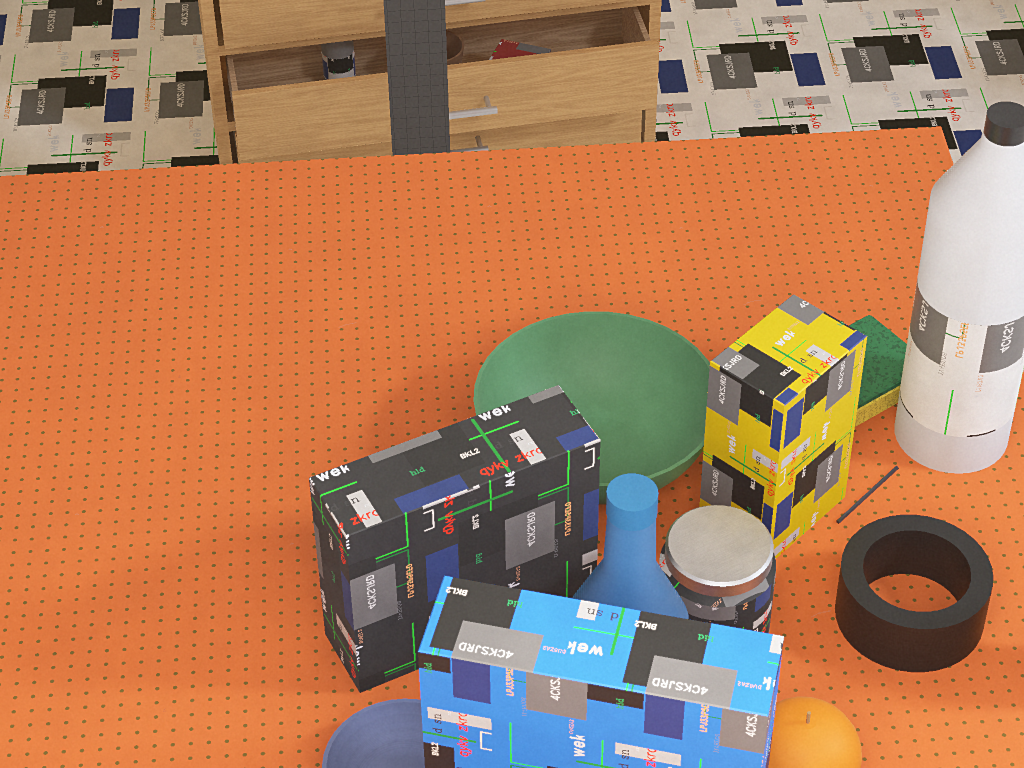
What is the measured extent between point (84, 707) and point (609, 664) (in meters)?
0.494

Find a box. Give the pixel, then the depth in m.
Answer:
(783, 419), 1.562 m

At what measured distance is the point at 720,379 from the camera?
1.587m

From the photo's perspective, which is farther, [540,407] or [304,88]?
[304,88]

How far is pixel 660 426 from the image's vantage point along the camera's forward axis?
1.761m

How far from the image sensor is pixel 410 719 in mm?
1554

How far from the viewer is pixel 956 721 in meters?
1.568

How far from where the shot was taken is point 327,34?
3.193 meters

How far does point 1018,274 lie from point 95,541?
70.3 cm

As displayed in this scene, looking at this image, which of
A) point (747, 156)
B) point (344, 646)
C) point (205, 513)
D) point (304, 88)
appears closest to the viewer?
point (344, 646)

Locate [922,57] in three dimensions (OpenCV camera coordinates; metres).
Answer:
(0.658, -0.523, 3.630)

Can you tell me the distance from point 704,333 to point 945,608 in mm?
366

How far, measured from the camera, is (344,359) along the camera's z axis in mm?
1832

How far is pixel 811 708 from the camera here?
149.1 cm

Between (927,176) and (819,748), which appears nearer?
(819,748)

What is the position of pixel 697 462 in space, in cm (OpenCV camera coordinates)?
(14.3, 6.1, 174.7)

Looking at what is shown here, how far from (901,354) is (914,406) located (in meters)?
0.087

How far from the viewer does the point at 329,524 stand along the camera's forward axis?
1503mm

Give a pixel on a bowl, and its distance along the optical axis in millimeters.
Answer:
[611,387], 1785 millimeters
